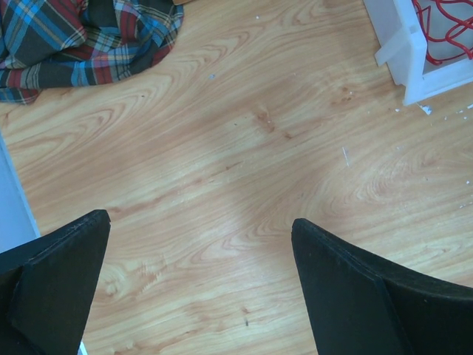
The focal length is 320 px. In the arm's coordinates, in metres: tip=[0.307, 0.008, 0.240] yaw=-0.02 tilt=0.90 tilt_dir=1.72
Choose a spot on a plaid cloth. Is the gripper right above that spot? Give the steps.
Plaid cloth: at (0, 48)
Spot straight below the gripper: (240, 199)
Gap right in the image ≈ -0.280 m
Gap up in the image ≈ 0.171 m
Image right, in the arm's axes = (cos(yaw), sin(yaw)) = (cos(-0.02), sin(-0.02)) = (1.000, -0.020)
Image up, in the arm's axes = (-sin(yaw), cos(yaw)) = (0.020, 1.000)
Move = gap right × image right + gap up × image up = -0.280 × (1.000, -0.020) + 0.171 × (0.020, 1.000) = (-0.277, 0.177) m
New position = tip + move = (0.307, 0.008) + (-0.277, 0.177) = (0.030, 0.185) m
Distance to move = √((-0.277)² + 0.177²) = 0.329 m
Lined up (within 0.02 m)? 0.329 ≥ 0.02, so no
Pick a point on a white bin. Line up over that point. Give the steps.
White bin: at (429, 79)
Spot straight below the gripper: (240, 199)
Gap right in the image ≈ 0.177 m
Gap up in the image ≈ 0.119 m
Image right, in the arm's axes = (cos(yaw), sin(yaw)) = (cos(-0.02), sin(-0.02)) = (1.000, -0.020)
Image up, in the arm's axes = (-sin(yaw), cos(yaw)) = (0.020, 1.000)
Move = gap right × image right + gap up × image up = 0.177 × (1.000, -0.020) + 0.119 × (0.020, 1.000) = (0.179, 0.115) m
New position = tip + move = (0.307, 0.008) + (0.179, 0.115) = (0.486, 0.123) m
Distance to move = √(0.179² + 0.115²) = 0.213 m
Lined up to begin with (within 0.02 m)? 0.213 ≥ 0.02, so no
